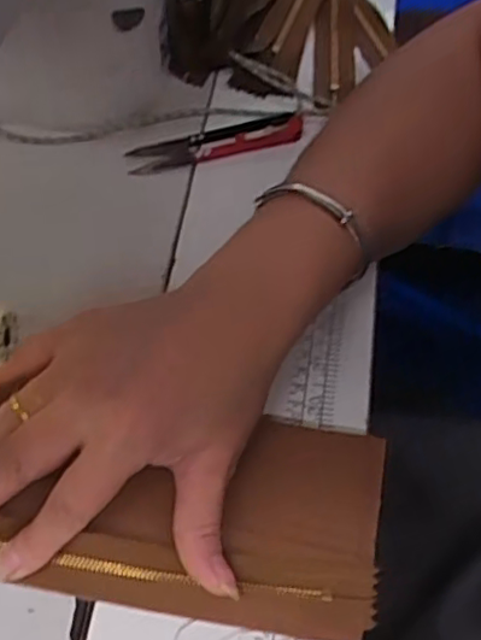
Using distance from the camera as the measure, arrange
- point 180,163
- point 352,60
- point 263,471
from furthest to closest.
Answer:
point 352,60 > point 180,163 > point 263,471

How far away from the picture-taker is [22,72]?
0.41 m

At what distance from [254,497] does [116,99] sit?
0.883 feet

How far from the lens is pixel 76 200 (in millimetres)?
429

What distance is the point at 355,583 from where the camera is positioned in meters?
0.29

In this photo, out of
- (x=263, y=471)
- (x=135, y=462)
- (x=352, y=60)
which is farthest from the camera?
(x=352, y=60)

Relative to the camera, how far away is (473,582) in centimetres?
43.3

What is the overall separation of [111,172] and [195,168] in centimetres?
5.0

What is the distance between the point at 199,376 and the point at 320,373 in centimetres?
9.0

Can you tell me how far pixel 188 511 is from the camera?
0.955 ft

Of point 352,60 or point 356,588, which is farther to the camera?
point 352,60

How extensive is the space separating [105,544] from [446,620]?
0.796 ft

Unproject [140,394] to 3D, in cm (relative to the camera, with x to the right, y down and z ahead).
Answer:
(-3.9, 3.0, 27.8)

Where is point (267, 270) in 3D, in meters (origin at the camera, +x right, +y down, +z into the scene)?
(0.011, -0.020, 0.317)

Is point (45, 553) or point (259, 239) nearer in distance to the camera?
point (45, 553)

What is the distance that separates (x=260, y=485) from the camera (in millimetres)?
320

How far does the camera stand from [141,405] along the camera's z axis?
0.28m

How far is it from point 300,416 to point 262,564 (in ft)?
0.26

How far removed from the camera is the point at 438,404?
33.70 inches

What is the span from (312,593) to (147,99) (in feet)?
1.06

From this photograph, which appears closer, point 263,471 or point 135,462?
point 135,462

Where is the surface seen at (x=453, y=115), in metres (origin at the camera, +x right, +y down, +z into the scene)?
(0.103, -0.096, 0.363)

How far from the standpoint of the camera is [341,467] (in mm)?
327
